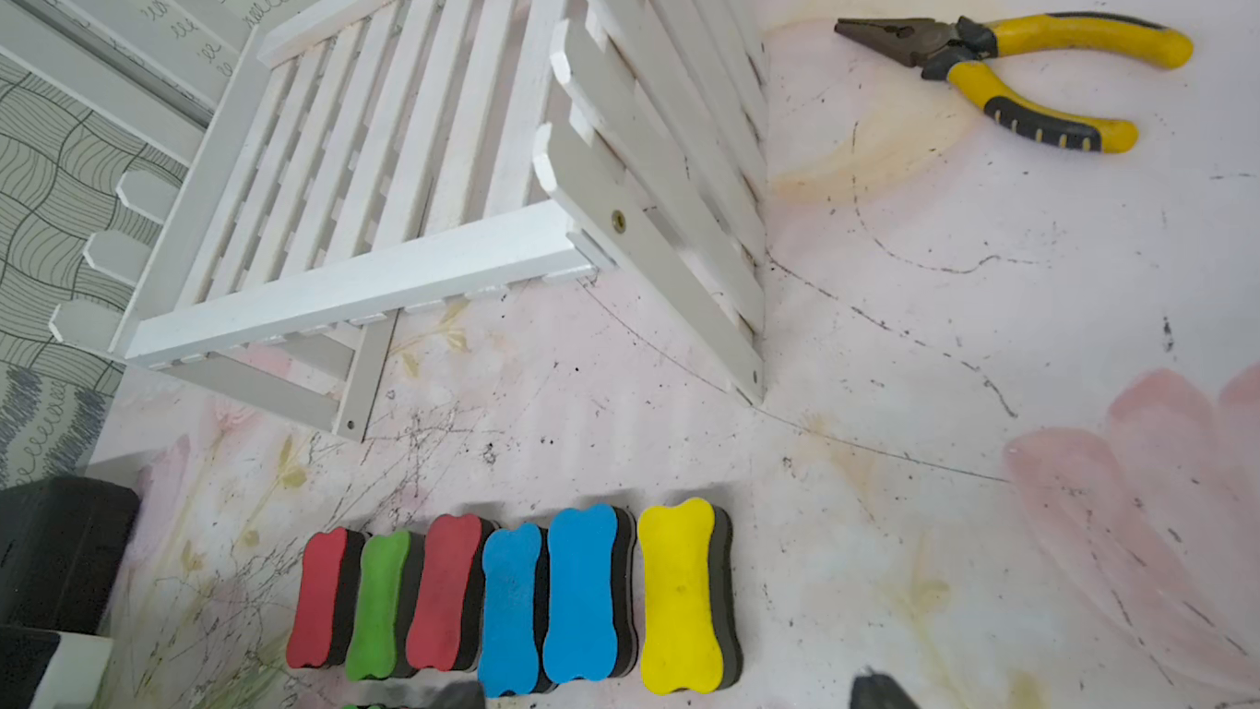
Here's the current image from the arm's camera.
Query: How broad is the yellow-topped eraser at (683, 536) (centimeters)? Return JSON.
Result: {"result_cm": 3.6}
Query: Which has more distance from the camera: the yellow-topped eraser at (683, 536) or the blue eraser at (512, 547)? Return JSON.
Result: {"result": "blue eraser"}
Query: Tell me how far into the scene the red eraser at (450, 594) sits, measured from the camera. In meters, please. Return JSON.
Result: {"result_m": 0.317}
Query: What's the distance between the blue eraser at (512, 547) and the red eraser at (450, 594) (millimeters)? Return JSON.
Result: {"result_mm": 43}
